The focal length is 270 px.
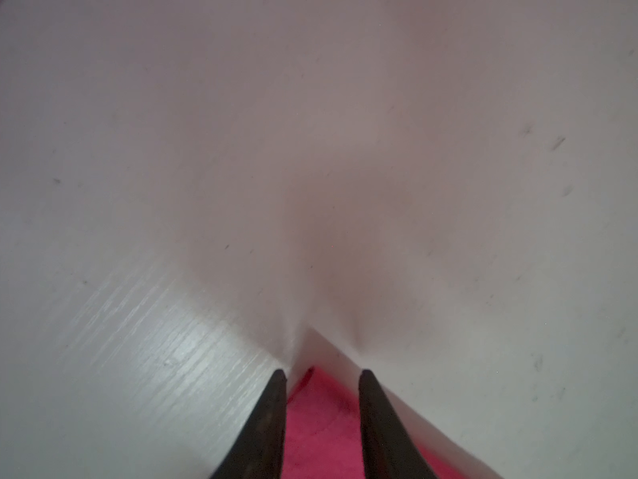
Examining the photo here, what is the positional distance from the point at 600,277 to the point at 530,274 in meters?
0.03

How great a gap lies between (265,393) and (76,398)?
7.9 cm

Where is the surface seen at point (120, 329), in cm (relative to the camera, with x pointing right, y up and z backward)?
(-7.4, -3.1, -10.1)

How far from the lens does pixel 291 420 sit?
0.11 m

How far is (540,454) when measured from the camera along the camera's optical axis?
0.12 meters

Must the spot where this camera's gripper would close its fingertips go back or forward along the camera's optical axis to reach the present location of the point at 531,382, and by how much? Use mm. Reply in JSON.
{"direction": "forward", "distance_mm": 20}

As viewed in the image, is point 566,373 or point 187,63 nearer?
point 187,63

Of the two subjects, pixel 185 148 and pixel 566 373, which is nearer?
pixel 185 148

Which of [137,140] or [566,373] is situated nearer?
[137,140]

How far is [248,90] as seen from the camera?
93mm

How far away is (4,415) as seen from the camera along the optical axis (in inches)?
3.99

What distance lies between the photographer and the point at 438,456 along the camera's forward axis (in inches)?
4.59

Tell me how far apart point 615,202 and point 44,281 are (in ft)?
0.72

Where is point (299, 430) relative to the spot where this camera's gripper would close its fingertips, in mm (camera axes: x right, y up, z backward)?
(-8, -24, -16)

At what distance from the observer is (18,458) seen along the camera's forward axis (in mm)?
104

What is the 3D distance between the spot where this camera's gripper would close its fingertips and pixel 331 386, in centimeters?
1.5

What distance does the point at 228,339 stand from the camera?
105 millimetres

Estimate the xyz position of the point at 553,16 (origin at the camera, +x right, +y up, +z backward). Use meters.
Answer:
(0.087, 0.077, -0.097)

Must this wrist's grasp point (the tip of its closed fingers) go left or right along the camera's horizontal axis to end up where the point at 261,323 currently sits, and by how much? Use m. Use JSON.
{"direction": "left", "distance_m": 0.023}

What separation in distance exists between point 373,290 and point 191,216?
0.240 ft

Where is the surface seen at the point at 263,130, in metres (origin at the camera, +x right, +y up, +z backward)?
(-0.020, 0.036, -0.095)

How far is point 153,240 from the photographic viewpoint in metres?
0.10

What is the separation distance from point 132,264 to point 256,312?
4.8 cm

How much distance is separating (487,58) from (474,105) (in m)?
0.02

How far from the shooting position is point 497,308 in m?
0.11
